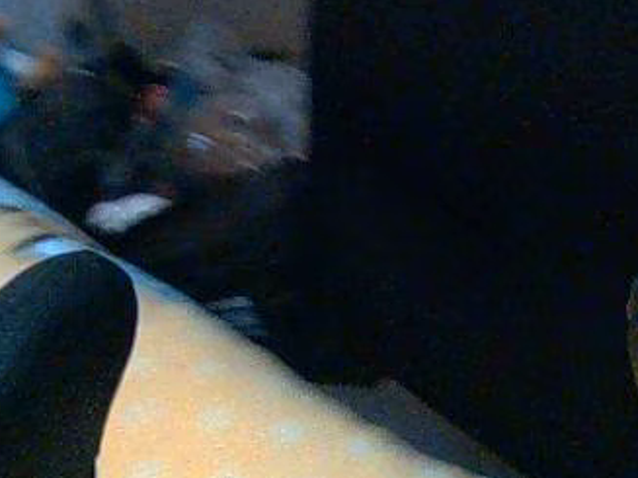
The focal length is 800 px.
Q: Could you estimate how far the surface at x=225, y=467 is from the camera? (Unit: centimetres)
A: 24.4
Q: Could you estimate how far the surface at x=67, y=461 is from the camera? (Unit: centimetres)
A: 8.1
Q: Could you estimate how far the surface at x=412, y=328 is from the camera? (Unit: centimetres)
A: 90.4
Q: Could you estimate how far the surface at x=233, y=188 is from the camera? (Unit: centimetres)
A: 99.1
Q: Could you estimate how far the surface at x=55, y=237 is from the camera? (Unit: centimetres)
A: 37.3
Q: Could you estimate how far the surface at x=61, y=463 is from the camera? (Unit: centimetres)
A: 8.0
